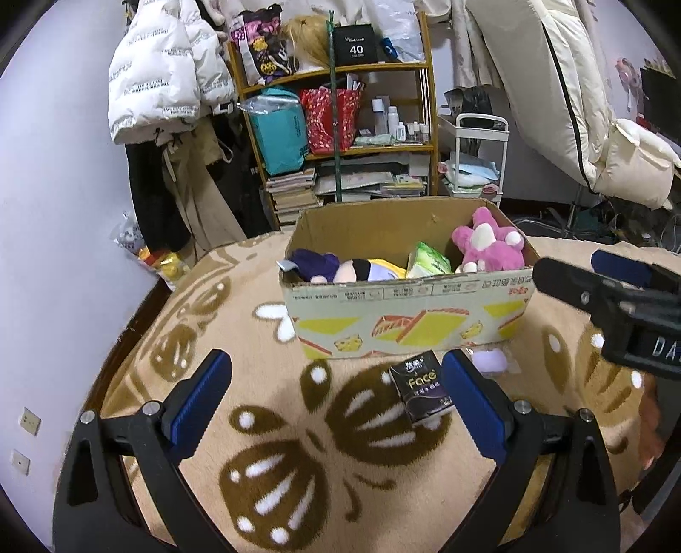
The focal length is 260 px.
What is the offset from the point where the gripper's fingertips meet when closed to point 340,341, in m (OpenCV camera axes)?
(0.004, 0.027, 0.120)

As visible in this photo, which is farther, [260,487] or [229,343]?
[229,343]

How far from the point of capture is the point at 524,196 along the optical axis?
1149 millimetres

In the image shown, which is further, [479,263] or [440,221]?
[440,221]

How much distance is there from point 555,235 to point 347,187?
1000 mm

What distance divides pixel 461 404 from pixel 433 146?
980 millimetres

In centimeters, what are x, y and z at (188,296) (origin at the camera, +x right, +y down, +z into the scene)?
(-27.1, 3.5, 42.7)

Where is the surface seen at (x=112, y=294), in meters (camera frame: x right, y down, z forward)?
(-0.948, 0.071, 0.807)

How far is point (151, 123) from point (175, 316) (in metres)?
0.519

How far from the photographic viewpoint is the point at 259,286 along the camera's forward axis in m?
0.390

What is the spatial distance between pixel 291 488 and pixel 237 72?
3.584 ft

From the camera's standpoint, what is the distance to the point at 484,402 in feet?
0.225

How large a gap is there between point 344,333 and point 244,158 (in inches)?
40.44

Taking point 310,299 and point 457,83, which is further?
point 457,83

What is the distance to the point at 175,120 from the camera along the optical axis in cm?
60.8

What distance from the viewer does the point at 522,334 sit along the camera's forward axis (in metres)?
0.257

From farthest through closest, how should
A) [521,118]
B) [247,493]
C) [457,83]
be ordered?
1. [457,83]
2. [521,118]
3. [247,493]

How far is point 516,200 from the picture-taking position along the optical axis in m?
1.160

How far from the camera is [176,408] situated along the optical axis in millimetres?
63

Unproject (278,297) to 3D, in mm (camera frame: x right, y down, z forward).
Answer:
(-81, 29, 363)

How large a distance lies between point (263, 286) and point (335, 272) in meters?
0.187

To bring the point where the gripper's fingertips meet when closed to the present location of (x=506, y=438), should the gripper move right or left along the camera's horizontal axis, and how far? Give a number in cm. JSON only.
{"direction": "right", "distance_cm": 4.9}

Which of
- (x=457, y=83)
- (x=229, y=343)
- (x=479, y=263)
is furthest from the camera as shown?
(x=457, y=83)

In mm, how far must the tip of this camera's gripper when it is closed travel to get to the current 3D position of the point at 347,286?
76

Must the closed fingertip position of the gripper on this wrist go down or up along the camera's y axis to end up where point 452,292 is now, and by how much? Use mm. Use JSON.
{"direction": "up", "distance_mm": 23}

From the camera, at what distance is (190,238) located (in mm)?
950

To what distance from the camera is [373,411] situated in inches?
9.01
